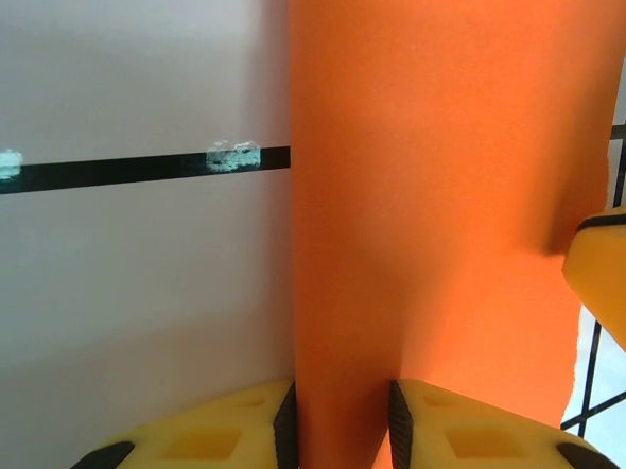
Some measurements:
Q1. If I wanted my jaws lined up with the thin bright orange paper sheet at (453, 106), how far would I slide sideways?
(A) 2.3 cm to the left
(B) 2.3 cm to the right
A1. B

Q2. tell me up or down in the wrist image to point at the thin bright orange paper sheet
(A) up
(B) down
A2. A

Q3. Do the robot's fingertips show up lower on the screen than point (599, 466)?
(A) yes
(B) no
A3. B

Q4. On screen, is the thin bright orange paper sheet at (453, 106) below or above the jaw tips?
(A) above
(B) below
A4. A

